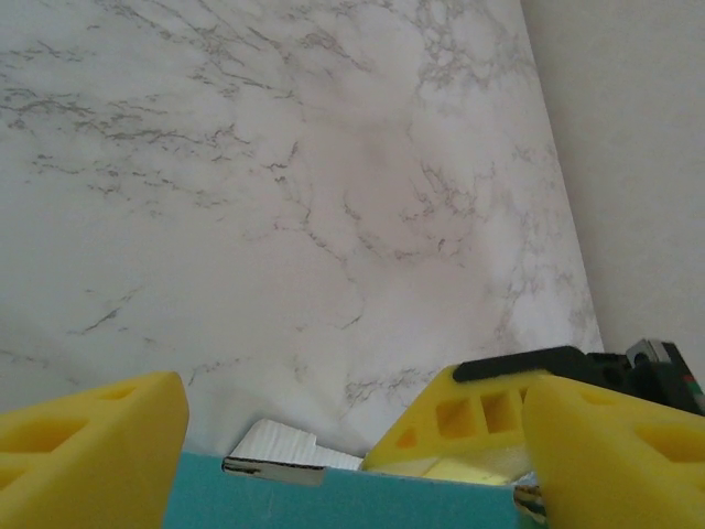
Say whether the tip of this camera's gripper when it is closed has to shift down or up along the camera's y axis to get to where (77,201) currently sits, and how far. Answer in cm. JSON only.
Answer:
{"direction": "up", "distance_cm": 5.1}

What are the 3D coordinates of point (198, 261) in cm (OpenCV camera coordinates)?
(-6.2, 0.0, 17.6)

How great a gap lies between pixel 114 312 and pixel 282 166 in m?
0.11

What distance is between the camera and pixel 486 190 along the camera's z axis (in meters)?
0.41

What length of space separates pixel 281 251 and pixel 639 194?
0.64 metres

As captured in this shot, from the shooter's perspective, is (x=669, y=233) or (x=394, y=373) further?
(x=669, y=233)

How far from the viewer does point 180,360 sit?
0.16 meters

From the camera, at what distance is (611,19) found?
59.9 centimetres

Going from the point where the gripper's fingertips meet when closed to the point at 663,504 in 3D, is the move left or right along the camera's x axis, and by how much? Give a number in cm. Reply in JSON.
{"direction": "right", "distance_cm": 3.9}

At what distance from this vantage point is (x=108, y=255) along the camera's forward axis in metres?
0.15

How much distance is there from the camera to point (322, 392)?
0.22 meters

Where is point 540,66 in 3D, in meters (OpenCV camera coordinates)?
(0.294, -0.304, 0.664)

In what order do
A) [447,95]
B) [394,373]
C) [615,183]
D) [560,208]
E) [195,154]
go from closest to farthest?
[195,154]
[394,373]
[447,95]
[560,208]
[615,183]

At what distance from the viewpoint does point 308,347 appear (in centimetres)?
21.4

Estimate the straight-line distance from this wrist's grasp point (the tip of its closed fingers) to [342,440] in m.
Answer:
0.14

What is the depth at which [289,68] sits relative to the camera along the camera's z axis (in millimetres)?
233

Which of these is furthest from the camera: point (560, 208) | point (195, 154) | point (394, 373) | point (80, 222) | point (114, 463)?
point (560, 208)

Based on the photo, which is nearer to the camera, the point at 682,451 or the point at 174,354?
the point at 682,451

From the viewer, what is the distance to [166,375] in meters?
0.09

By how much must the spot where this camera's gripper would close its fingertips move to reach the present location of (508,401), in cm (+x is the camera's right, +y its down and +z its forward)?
(4.3, 0.9, 2.4)

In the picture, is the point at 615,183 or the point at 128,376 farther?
the point at 615,183

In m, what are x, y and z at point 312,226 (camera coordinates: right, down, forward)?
(-0.020, -0.019, 0.228)

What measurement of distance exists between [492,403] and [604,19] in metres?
0.69

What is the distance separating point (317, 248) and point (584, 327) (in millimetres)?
522

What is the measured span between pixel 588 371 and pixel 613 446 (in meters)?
0.06

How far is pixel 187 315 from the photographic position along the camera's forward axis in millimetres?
169

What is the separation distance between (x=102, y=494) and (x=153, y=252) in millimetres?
110
